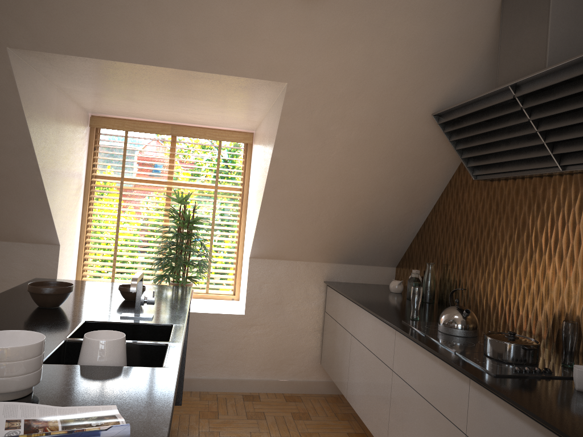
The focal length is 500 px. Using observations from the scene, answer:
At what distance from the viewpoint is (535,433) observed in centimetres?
154

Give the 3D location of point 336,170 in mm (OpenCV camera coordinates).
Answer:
(298, -178, 3363)

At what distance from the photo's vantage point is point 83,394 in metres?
1.42

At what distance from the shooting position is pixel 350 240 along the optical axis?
3.98 metres

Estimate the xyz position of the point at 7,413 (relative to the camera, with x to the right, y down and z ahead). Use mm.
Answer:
(-671, 511, 1191)

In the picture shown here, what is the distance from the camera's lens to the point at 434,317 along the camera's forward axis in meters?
2.97

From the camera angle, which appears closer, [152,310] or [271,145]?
[152,310]

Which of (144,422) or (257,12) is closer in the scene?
(144,422)

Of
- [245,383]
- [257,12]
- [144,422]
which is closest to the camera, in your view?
[144,422]

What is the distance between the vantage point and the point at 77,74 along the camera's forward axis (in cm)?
303

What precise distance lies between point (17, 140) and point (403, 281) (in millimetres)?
2968

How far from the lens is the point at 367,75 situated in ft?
9.16

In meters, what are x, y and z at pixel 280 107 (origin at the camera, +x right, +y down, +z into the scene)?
(-0.07, -0.53, 3.01)

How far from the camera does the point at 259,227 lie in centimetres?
380

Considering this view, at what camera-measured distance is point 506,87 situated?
230 centimetres

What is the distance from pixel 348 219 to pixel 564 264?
5.50 feet

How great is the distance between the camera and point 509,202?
2781 millimetres

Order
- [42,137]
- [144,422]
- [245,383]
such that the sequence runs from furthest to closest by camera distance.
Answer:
1. [245,383]
2. [42,137]
3. [144,422]

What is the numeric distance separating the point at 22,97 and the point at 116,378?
1952 millimetres

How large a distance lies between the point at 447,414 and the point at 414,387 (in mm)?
324

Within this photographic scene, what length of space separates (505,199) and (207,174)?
2.75 m

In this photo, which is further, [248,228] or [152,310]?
[248,228]

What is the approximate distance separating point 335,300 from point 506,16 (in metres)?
2.32
